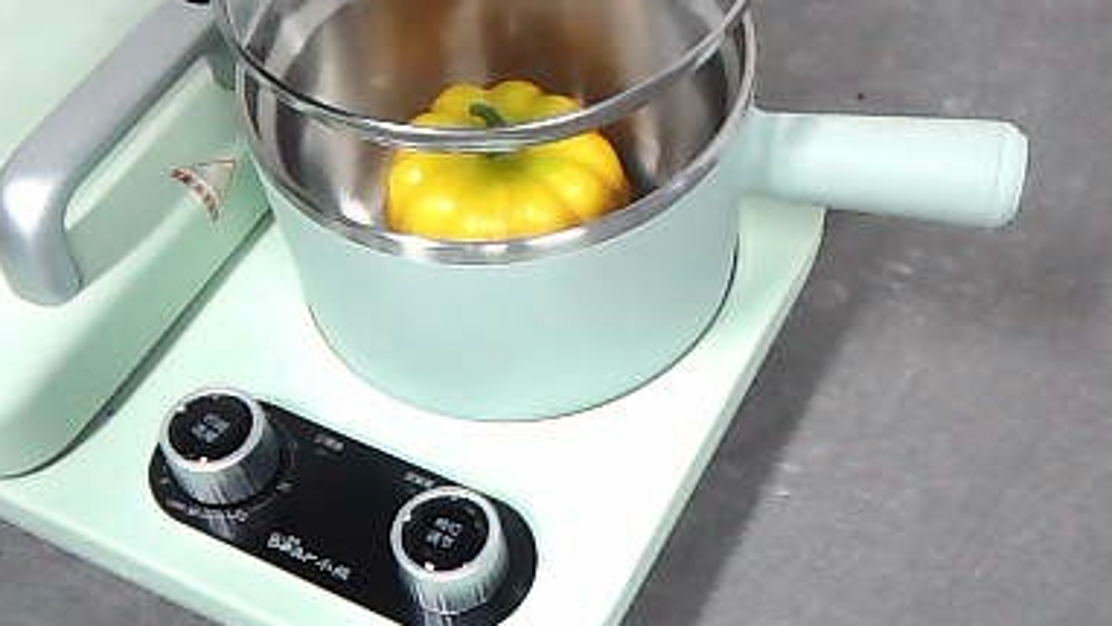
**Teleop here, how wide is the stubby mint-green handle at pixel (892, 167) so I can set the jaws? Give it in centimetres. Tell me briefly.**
It measures about 3 cm.

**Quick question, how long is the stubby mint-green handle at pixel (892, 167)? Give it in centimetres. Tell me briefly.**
8 cm.

